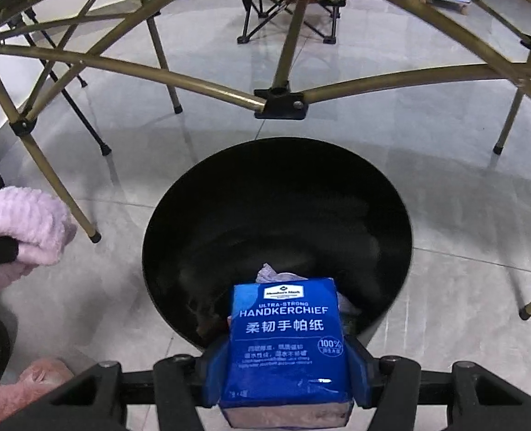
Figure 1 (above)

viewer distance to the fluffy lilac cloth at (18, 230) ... 18.1 centimetres
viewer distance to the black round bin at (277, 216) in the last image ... 39.5 centimetres
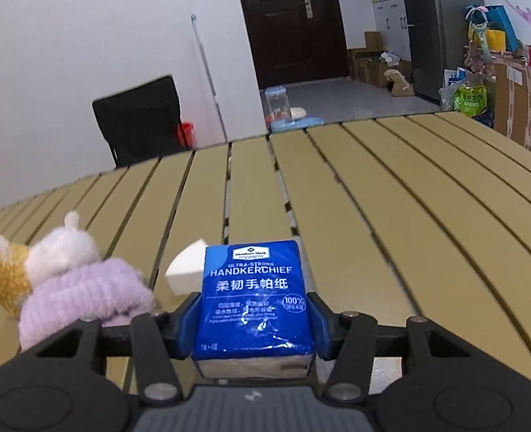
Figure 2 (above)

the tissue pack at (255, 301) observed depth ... 12.7 centimetres
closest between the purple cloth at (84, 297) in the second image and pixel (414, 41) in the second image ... The purple cloth at (84, 297) in the second image
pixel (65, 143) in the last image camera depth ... 159.9 centimetres
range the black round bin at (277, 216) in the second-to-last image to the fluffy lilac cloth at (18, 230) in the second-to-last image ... 27.7 centimetres
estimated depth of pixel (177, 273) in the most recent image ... 21.1 centimetres
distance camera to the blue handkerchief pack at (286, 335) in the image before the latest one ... 12.7 centimetres
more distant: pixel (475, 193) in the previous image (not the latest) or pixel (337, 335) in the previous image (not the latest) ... Pixel (475, 193) in the previous image (not the latest)
